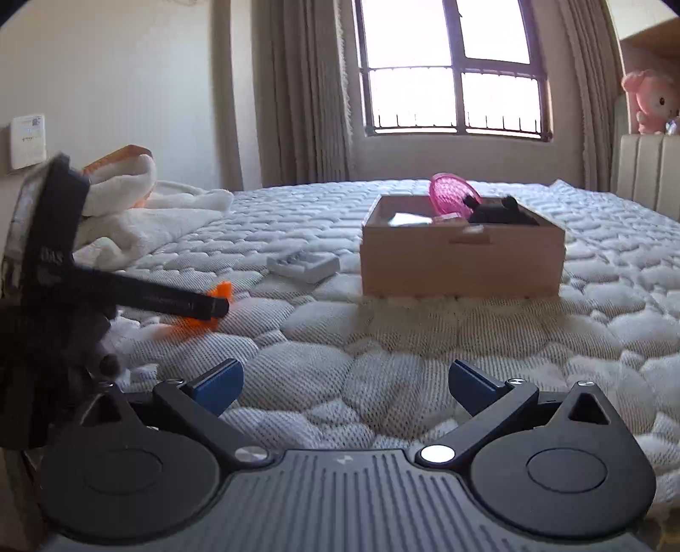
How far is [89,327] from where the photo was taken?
13.4 cm

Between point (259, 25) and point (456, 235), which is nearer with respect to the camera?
point (456, 235)

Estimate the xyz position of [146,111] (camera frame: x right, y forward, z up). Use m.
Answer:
(-0.805, 0.954, 0.714)

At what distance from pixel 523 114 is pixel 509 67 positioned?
1.234 ft

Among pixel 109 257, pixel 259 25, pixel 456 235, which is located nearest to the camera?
pixel 456 235

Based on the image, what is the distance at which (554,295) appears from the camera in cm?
25.4

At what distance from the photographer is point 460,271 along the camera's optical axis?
26.8 cm

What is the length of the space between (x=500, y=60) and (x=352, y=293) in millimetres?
2395

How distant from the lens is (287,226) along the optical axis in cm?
61.9

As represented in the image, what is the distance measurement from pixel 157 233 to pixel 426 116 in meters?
2.07

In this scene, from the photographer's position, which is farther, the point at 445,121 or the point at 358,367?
the point at 445,121

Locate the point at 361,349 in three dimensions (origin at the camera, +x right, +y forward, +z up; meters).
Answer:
(0.011, 0.208, -0.041)

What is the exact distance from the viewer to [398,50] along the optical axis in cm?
182.1

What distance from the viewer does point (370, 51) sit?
6.135 ft

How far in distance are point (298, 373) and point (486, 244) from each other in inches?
7.40

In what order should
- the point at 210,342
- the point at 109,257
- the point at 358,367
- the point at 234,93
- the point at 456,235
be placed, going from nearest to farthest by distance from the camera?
the point at 358,367 → the point at 210,342 → the point at 456,235 → the point at 109,257 → the point at 234,93

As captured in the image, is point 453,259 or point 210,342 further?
point 453,259

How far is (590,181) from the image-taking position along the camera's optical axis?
161.4 centimetres

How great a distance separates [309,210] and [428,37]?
2.02m

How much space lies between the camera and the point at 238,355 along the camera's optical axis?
0.21 m

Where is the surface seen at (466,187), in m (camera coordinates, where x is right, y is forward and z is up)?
(0.152, 0.364, 0.125)

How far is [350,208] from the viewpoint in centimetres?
74.2

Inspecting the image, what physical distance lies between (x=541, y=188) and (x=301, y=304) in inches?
47.74
